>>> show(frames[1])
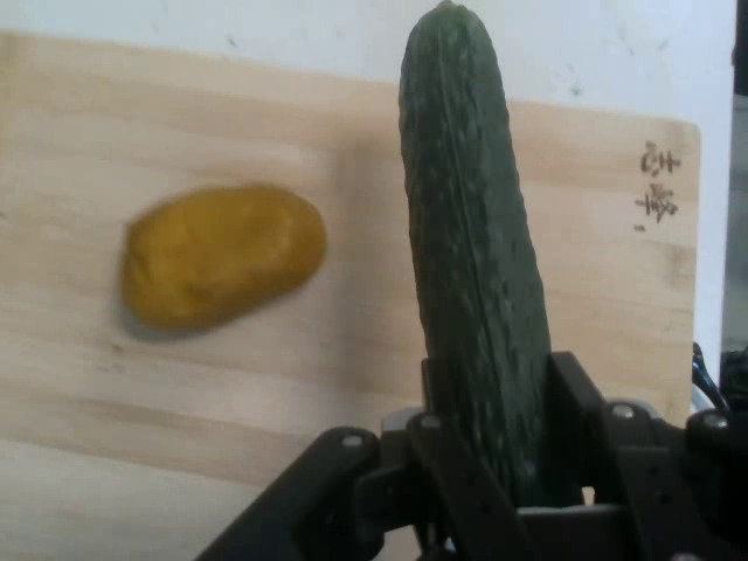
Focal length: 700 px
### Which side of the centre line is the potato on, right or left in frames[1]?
left

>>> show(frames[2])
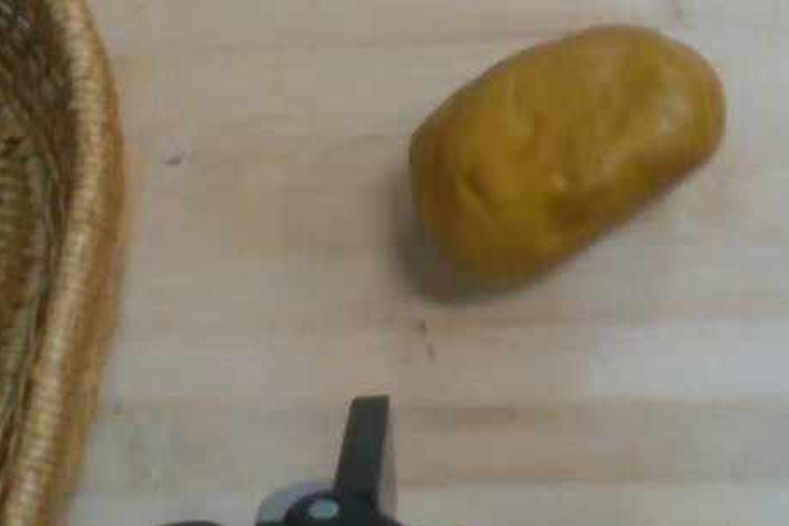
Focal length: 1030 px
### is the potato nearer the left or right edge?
right

